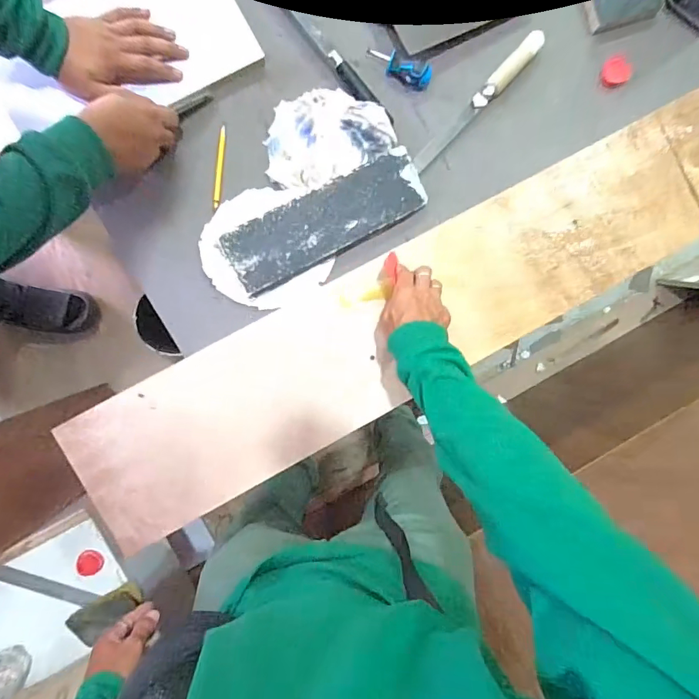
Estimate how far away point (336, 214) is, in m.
0.636
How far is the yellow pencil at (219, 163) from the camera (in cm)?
65.6
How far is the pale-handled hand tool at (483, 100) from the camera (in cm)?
68.0
